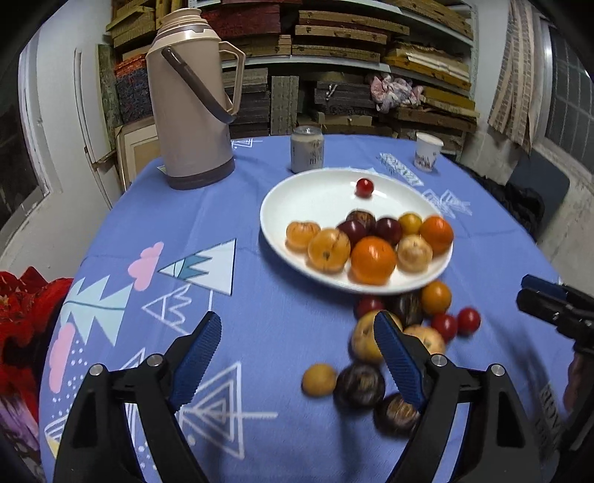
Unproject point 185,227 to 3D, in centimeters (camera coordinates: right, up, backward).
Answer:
(-17.4, 3.9, -32.0)

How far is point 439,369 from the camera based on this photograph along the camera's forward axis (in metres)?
0.064

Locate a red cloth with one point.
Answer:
(26, 308)

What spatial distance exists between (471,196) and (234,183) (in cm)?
52.7

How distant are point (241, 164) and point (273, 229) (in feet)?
0.934

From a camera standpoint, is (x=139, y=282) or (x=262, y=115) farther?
(x=262, y=115)

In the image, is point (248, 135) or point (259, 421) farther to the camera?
point (248, 135)

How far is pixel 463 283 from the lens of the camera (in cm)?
24.1

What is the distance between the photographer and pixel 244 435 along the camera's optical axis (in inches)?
5.28

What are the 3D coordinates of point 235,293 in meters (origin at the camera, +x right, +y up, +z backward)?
(-0.067, -0.043, -0.237)

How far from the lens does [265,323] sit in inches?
8.35

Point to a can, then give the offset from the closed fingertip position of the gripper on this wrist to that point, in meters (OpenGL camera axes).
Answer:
(307, 148), offset (0.018, 0.225, -0.257)

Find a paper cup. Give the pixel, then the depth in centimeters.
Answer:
[428, 150], 44.5 centimeters

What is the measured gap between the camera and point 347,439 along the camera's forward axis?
0.133 meters

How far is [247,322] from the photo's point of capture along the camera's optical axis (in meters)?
0.213

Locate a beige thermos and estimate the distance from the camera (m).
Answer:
(193, 111), 0.312 m

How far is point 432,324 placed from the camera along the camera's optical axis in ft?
0.604

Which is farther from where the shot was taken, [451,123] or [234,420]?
[451,123]

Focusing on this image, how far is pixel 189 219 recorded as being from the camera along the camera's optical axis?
0.335 meters

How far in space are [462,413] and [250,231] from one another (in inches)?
13.23

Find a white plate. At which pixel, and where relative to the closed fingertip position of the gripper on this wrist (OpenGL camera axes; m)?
(315, 200), offset (0.028, 0.116, -0.219)

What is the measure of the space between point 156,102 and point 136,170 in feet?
3.850
